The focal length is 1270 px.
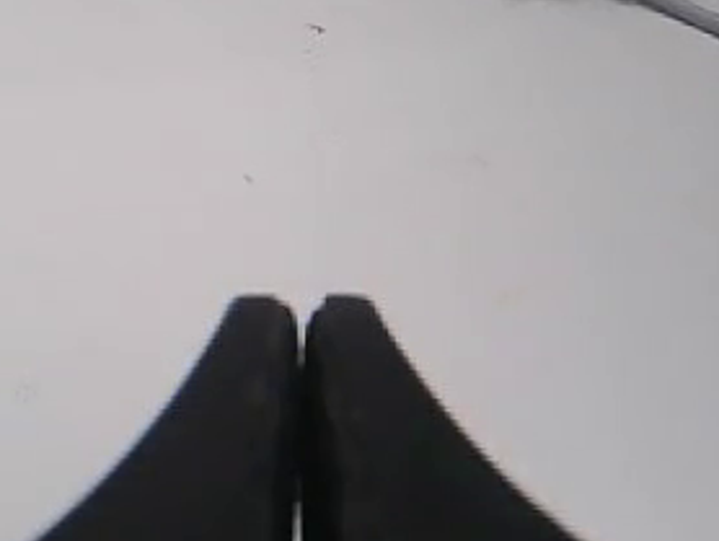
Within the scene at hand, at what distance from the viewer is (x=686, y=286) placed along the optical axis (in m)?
0.39

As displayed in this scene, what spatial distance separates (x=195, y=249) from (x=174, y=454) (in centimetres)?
31.9

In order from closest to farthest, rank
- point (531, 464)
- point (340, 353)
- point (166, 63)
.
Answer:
1. point (340, 353)
2. point (531, 464)
3. point (166, 63)

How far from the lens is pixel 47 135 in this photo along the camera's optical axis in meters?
0.45

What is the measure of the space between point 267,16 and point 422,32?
2.54 inches

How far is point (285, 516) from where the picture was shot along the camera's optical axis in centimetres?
9.6

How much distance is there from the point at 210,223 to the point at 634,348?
137 mm

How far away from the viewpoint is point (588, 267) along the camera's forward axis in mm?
394

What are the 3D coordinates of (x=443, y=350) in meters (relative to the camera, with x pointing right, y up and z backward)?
(0.024, -0.022, -0.370)

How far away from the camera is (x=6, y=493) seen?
33.6 centimetres

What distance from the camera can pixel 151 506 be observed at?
0.08 meters

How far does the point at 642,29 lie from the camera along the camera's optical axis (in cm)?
49.3

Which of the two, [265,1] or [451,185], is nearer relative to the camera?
[451,185]

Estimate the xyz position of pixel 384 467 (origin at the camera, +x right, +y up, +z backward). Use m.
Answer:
(0.002, -0.013, -0.087)

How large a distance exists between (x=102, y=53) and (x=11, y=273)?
0.422 feet

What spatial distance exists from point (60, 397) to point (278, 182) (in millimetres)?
110

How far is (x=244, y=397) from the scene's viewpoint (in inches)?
3.79

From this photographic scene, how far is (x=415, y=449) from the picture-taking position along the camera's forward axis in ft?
0.30

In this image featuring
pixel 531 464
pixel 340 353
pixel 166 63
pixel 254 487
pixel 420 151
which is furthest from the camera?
pixel 166 63

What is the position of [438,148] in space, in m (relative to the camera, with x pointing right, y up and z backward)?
(0.027, 0.042, -0.441)

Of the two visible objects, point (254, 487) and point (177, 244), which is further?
point (177, 244)

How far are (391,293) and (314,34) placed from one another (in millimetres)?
153

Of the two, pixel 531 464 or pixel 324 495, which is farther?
pixel 531 464
